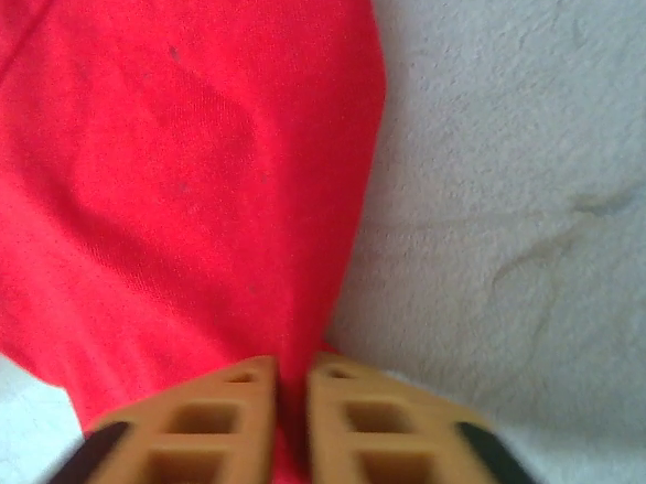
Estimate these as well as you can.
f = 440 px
* **fingertips to the red cloth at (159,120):** left 31 mm; up 48 mm; forward 29 mm
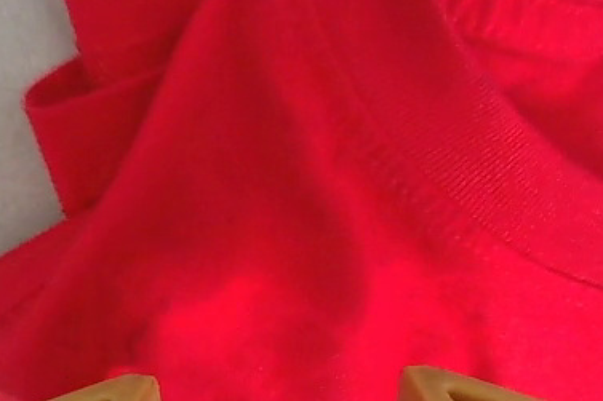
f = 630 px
* **fingertips to the t-shirt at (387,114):** right 20 mm; up 33 mm; forward 33 mm
